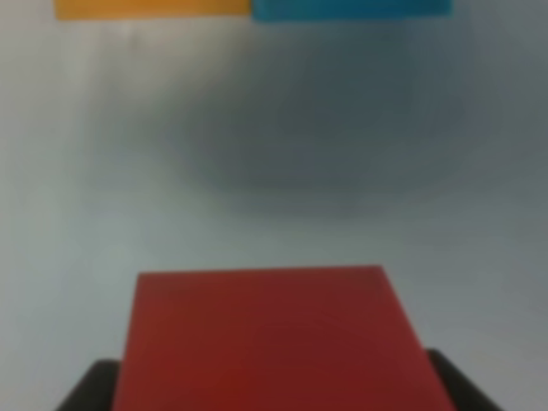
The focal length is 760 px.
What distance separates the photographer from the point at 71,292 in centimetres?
20.6

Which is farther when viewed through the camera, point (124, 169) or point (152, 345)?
point (124, 169)

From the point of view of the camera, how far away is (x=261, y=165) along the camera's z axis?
0.20 metres

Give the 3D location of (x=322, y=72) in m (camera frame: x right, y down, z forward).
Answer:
(0.012, -0.033, 0.189)

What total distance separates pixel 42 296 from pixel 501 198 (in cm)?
12.4

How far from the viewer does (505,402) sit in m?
0.21

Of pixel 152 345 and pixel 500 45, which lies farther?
pixel 500 45

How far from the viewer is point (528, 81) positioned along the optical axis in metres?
0.19

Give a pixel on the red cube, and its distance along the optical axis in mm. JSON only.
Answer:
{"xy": [277, 382], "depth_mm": 102}

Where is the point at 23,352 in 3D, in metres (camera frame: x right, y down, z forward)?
(-0.070, 0.041, 0.211)

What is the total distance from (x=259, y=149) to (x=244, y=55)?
0.078ft

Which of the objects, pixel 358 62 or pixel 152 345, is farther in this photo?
pixel 358 62

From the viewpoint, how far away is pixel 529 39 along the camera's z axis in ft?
0.61

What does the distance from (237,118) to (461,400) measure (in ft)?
0.34

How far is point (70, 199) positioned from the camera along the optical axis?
199 mm

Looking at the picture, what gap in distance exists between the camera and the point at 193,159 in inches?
7.70

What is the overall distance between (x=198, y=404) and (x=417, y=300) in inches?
4.69

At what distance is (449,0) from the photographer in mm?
184
